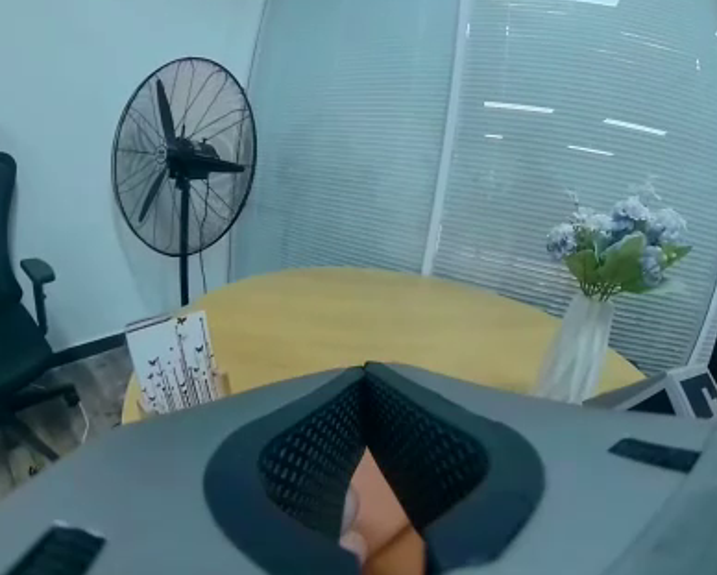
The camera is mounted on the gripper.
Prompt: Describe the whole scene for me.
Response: A grey gripper with dark, textured fingers reaches over a rounded wooden table in an office-like room, with something orange visible between the fingers. A white card or board with butterflies and plant stems stands on the left of the table, and a pale vase of flowers is on the right. Behind the table are a black fan, part of a black chair and glass panels with blinds.

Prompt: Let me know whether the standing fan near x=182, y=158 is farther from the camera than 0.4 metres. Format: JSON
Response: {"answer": true}

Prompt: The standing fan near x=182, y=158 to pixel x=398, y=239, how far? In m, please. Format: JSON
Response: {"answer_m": 0.913}

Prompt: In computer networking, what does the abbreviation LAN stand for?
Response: Local area network

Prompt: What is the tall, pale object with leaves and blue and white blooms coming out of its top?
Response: It is a vase of flowers.

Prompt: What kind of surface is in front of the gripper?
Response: It is a light wooden tabletop with a rounded edge.

